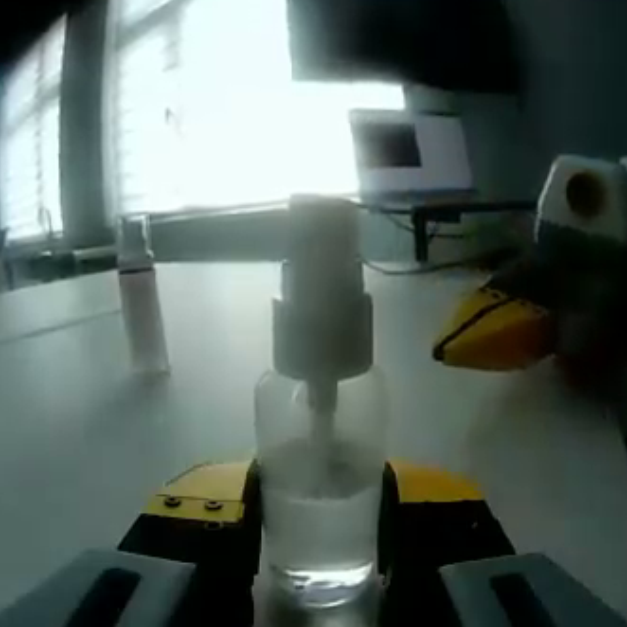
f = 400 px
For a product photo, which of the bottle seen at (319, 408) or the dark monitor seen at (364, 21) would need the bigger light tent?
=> the dark monitor
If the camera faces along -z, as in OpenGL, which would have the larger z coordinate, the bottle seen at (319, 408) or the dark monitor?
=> the bottle
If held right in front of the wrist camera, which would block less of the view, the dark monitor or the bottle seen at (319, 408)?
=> the bottle
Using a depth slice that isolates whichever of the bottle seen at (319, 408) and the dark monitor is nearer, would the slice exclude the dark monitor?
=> yes
